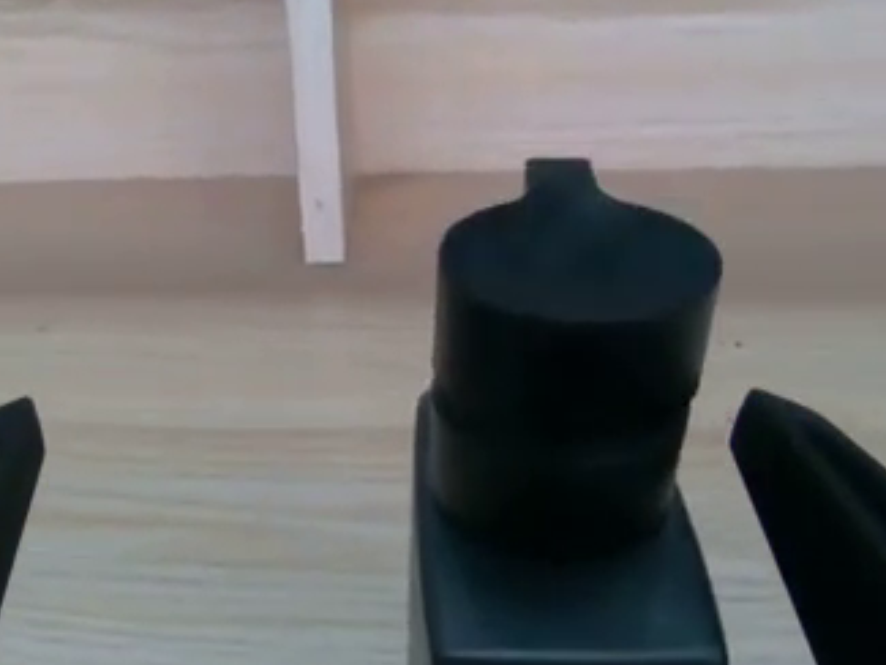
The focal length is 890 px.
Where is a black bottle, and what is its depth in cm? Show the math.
Position in the image: (565, 620)
Endpoints: (415, 535), (693, 535)
Size in the image = 693 - 415 = 278 px
Physical size: about 3.4 cm
Depth = focal length * physical size / size in the image = 890 * 3.4 / 278 = 10.9 cm
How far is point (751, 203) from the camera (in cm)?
40.6
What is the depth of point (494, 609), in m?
0.103
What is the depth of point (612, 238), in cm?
9.6
